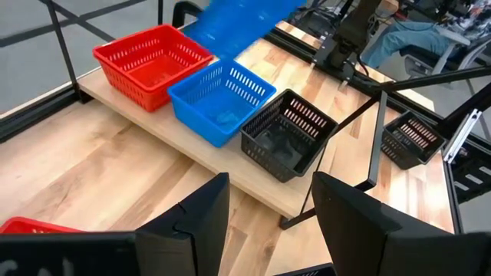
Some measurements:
Query: Distance between end-effector fingertips and the blue basket located at [221, 100]? Round it. Don't use digits.
Result: Thirty-seven centimetres.
